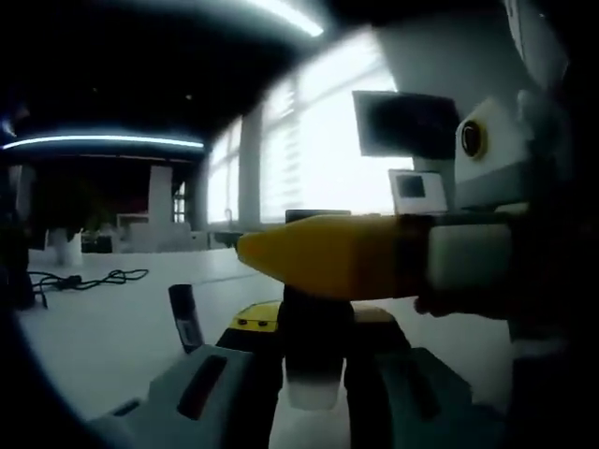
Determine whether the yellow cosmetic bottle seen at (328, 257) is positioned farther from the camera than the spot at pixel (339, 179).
No.
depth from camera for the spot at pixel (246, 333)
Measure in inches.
3.0 inches.
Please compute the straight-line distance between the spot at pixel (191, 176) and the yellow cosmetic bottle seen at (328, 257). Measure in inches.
220.3 inches.
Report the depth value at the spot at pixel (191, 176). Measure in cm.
461.0 centimeters.
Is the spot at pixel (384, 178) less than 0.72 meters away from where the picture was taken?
No.
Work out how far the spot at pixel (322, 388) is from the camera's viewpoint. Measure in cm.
8.1 centimeters.
